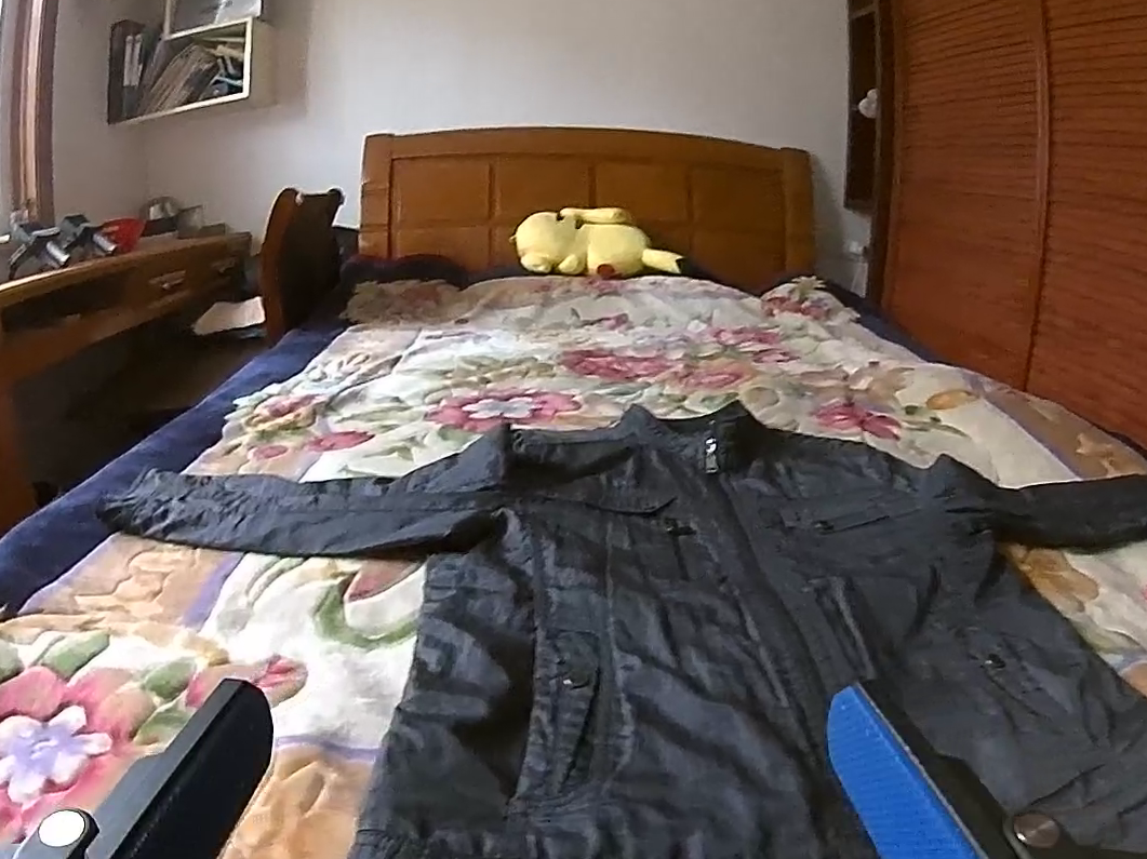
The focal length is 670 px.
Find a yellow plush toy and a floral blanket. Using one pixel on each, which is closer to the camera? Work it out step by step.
Yellow plush toy: pixel (555, 242), depth ≈ 174.1 cm
Floral blanket: pixel (9, 720), depth ≈ 32.0 cm
Depths: 32.0 < 174.1
Answer: floral blanket
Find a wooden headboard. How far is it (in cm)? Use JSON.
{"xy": [723, 202], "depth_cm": 189.8}
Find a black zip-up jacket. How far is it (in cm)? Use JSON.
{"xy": [603, 783], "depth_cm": 30.1}
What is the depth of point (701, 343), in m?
1.362
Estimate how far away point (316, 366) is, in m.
1.102
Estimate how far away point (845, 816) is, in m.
0.278
